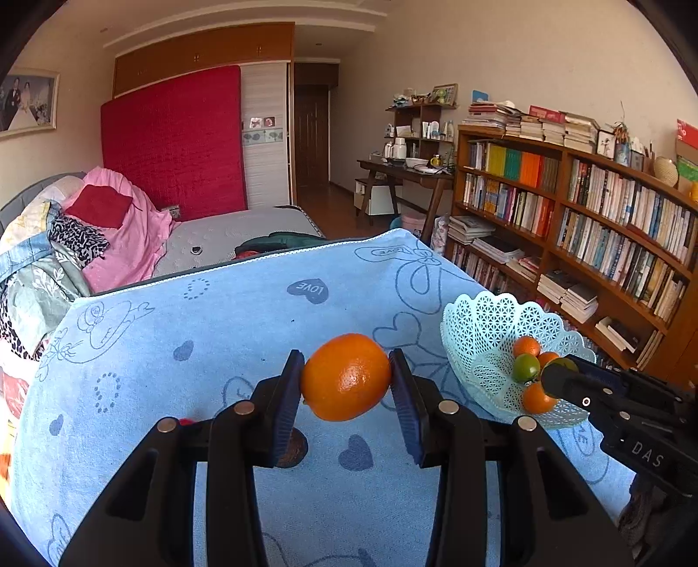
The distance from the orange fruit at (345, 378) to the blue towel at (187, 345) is 301 mm.
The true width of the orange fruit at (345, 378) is 38 mm.
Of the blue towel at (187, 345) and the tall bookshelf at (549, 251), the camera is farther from the tall bookshelf.
